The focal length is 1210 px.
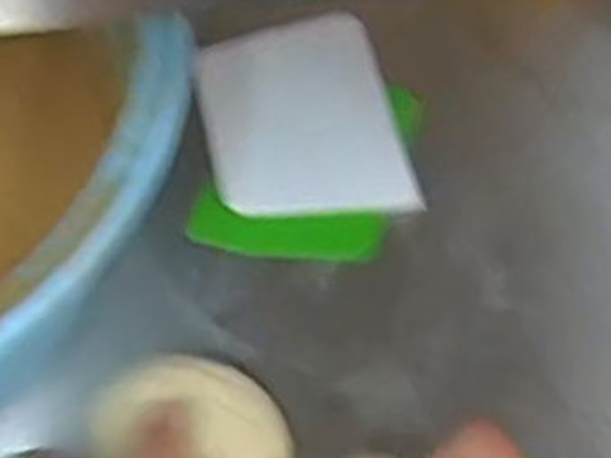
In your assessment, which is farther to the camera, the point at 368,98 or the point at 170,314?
the point at 368,98

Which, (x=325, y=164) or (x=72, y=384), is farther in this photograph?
(x=325, y=164)

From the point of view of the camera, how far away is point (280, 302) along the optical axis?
1.932ft

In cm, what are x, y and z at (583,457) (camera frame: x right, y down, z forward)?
(12.6, 10.4, 54.7)

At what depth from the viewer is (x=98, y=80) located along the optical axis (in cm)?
60.3

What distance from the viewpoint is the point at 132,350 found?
1.871 feet

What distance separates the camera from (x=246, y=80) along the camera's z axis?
2.136ft

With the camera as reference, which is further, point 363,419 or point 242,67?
point 242,67

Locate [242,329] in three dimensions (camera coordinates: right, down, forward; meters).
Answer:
(-0.030, 0.048, 0.579)

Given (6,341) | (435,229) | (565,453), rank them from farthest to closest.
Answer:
(435,229) → (565,453) → (6,341)

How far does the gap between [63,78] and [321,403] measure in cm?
20.5

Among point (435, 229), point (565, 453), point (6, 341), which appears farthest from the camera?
point (435, 229)

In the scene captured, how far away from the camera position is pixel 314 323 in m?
0.582

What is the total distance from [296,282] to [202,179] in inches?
2.93

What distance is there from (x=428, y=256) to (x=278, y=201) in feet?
0.268

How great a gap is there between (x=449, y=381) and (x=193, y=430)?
126 millimetres

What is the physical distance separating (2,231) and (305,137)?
0.547 feet

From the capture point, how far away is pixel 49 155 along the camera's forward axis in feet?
1.908

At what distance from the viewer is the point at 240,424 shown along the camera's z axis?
523 mm

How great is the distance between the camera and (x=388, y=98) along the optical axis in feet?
2.142

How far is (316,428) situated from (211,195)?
13.8 cm

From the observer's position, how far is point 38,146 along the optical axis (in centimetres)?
58.3

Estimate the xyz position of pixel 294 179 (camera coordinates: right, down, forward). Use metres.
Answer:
(-0.006, -0.026, 0.625)
